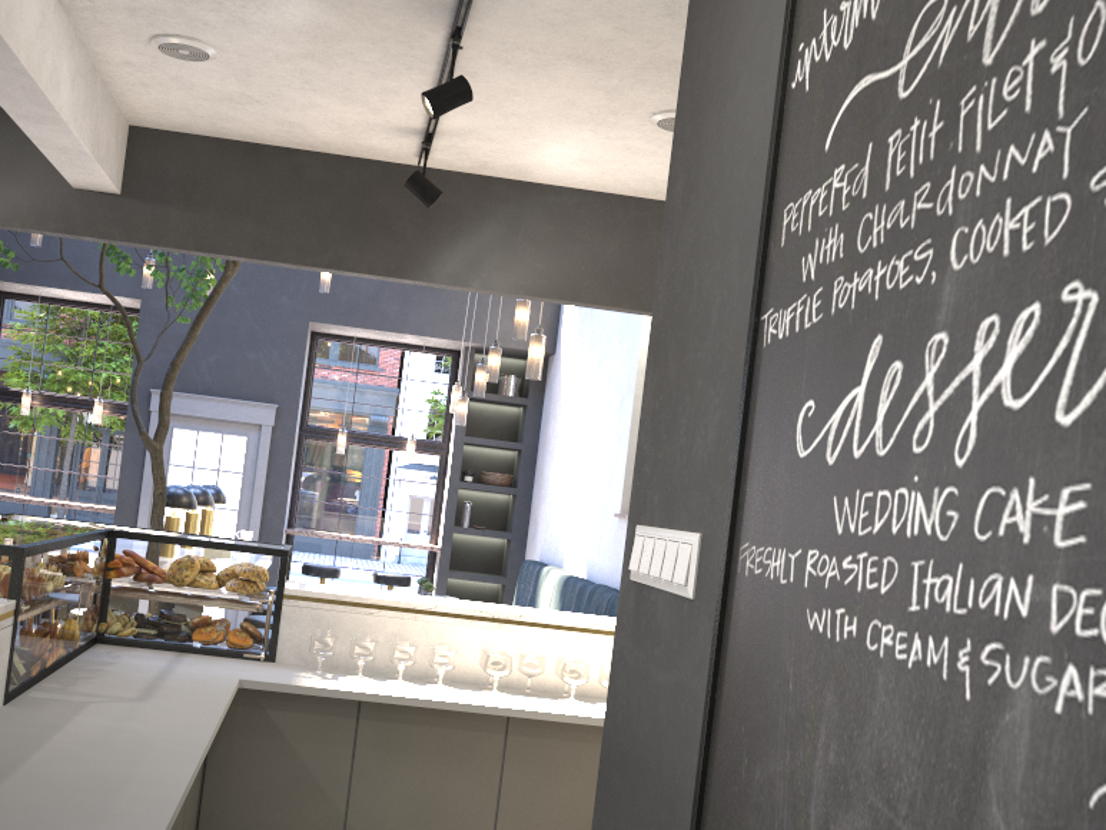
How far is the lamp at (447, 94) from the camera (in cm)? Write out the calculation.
Edge pixels: (424, 108), (470, 85)
Real size ≈ 15.4 cm
Apparent size = √((470 - 424)² + (108 - 85)²) = 51 px
Focal length ≈ 1270 px
Distance from the camera = focal length × real size / apparent size = 1270 × 15.4 / 51 = 383.5 cm
